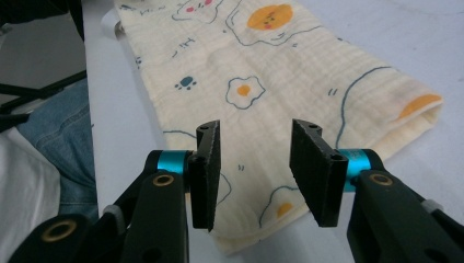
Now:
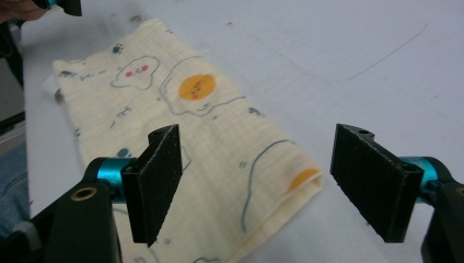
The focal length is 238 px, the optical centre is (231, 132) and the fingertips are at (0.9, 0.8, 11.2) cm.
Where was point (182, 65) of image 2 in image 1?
out of view
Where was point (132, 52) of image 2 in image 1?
out of view
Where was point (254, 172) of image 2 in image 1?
[348, 99]
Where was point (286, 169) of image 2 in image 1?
[394, 94]
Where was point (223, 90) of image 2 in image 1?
[303, 18]
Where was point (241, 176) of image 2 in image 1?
[330, 104]
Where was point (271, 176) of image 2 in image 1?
[374, 102]
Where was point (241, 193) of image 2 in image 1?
[331, 121]
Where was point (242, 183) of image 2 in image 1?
[332, 111]
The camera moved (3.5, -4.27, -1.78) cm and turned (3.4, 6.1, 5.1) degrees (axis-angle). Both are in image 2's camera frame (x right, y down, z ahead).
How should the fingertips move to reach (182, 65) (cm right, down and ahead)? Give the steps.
Match in image 1: out of view, so can't triangulate
Depth ≈ 23.2 cm
Right of the camera = (x - centre x) × depth / focal length = (182 - 231) × 23.2 / 238 = -4.8 cm
Down from the camera = (y - centre y) × depth / focal length = (65 - 132) × 23.2 / 238 = -6.5 cm
Offset = (right, down, depth) - fingertips = (-4.8, -6.5, 23.2) - (0.9, 0.8, 11.2) = (-5.7, -7.3, 12.0) cm
Would the fingertips close on that exact spot? no
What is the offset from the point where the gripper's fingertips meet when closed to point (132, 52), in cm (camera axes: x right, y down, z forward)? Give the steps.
Match in image 1: out of view, so can't triangulate
Depth ≈ 27.8 cm
Right of the camera = (x - centre x) × depth / focal length = (132 - 231) × 27.8 / 238 = -11.6 cm
Down from the camera = (y - centre y) × depth / focal length = (52 - 132) × 27.8 / 238 = -9.3 cm
Offset = (right, down, depth) - fingertips = (-11.6, -9.3, 27.8) - (0.9, 0.8, 11.2) = (-12.5, -10.1, 16.6) cm
Would the fingertips close on that exact spot? no
